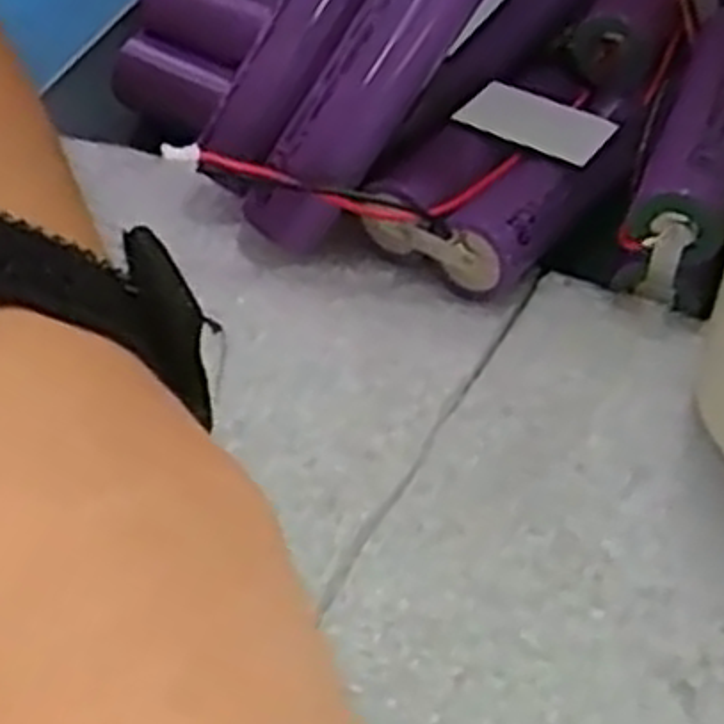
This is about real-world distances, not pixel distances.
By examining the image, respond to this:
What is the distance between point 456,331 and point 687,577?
2.51 inches

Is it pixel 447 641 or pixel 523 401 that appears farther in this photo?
pixel 523 401

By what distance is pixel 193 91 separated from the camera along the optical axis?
0.907ft

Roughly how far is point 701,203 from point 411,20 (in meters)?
0.061

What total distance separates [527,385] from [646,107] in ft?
0.244

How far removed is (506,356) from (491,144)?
4.8 cm

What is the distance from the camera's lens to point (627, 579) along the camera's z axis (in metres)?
0.194

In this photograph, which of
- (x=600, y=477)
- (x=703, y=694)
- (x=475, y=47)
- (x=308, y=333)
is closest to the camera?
(x=703, y=694)

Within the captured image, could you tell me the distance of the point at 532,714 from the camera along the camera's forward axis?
7.06 inches

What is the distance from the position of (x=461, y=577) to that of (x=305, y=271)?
76mm

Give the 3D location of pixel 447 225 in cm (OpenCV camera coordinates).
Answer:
(1.6, -2.6, 22.8)

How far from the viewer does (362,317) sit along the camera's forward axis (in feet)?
0.764

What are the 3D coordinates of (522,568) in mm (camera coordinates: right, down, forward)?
(26, 34, 195)

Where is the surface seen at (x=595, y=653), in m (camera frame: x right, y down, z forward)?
(0.036, 0.046, 0.186)

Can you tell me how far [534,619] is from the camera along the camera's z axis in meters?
0.189

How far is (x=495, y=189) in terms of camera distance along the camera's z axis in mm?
234

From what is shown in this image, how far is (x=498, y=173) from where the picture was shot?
0.784 ft

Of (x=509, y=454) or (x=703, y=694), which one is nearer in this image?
(x=703, y=694)

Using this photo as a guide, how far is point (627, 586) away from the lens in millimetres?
193

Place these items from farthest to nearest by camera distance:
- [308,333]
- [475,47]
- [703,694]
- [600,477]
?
[475,47] → [308,333] → [600,477] → [703,694]

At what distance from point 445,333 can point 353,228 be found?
33mm

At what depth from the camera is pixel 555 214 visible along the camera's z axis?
9.36 inches

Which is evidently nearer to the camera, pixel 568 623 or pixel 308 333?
pixel 568 623
